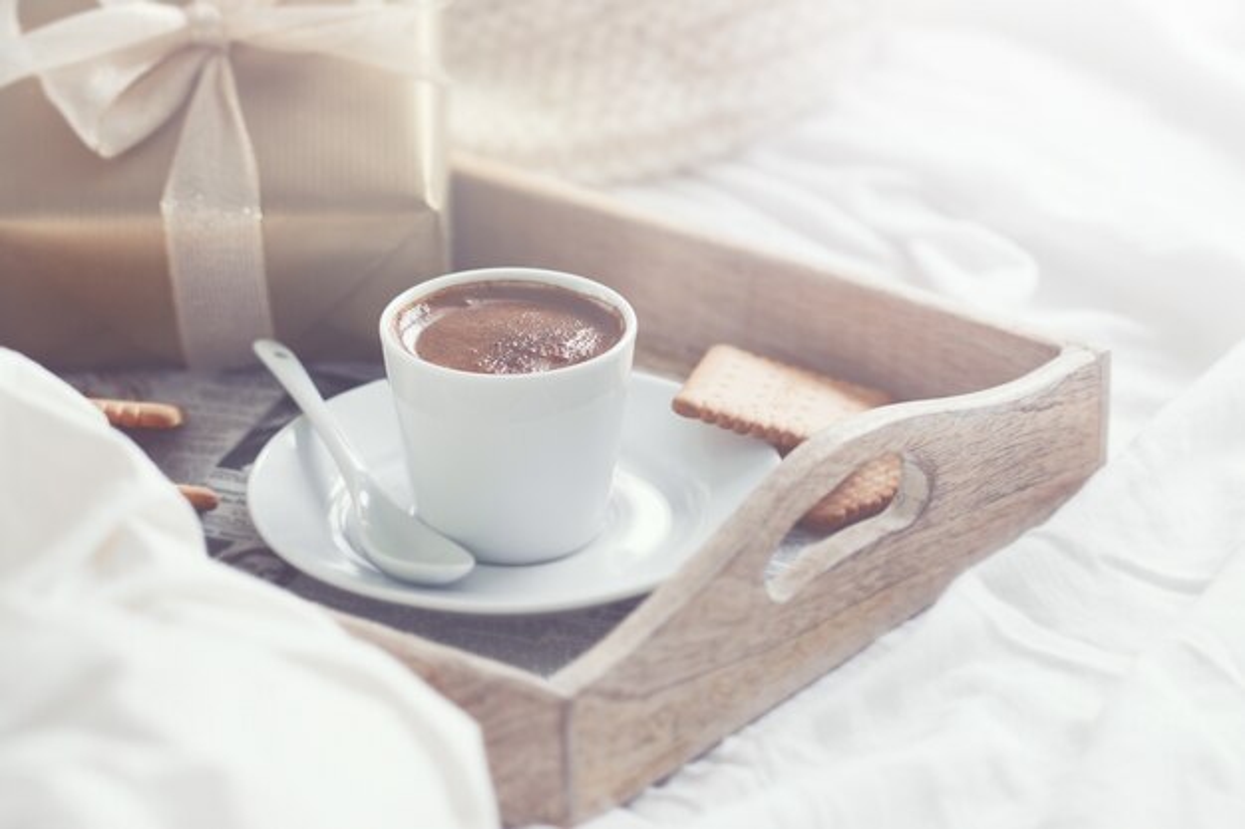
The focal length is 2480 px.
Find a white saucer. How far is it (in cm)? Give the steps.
Pixel: (605, 571)
Opposite edges: (251, 515), (776, 464)
Span in the image = sqrt((776 - 251)**2 + (515 - 464)**2) = 527 px
Real span ~ 13.2 cm
Depth = focal length * real span / span in the image = 2480 * 13.2 / 527 = 62.1 cm
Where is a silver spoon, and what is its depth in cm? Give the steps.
Pixel: (368, 497)
Opposite edges: (259, 340), (438, 583)
Span in the image = sqrt((438 - 259)**2 + (583 - 340)**2) = 302 px
Real span ~ 7.3 cm
Depth = focal length * real span / span in the image = 2480 * 7.3 / 302 = 59.9 cm
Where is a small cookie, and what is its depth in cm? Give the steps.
Pixel: (790, 422)
Opposite edges: (703, 358), (893, 496)
Span in the image = sqrt((893 - 703)**2 + (496 - 358)**2) = 235 px
Real span ~ 6.2 cm
Depth = focal length * real span / span in the image = 2480 * 6.2 / 235 = 65.4 cm
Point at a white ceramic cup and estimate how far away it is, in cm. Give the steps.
Pixel: (512, 434)
Opposite edges: (468, 271), (543, 559)
Span in the image = sqrt((543 - 468)**2 + (559 - 271)**2) = 298 px
Real span ~ 7.1 cm
Depth = focal length * real span / span in the image = 2480 * 7.1 / 298 = 59.1 cm
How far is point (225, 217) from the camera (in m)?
0.676
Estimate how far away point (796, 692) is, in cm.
58.0
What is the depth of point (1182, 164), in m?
0.841
